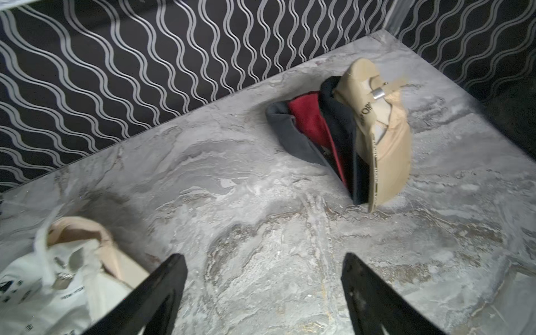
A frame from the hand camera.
Input: Which side of the metal buckle located at (378, 94), left or right from the camera's view, is nearer to the white cap located at (43, 278) for a hand to reach in?
Output: left
Input: Asked which side of the metal buckle located at (378, 94) the white cap located at (43, 278) is on, which answer would be a lie, right or left?
Output: right
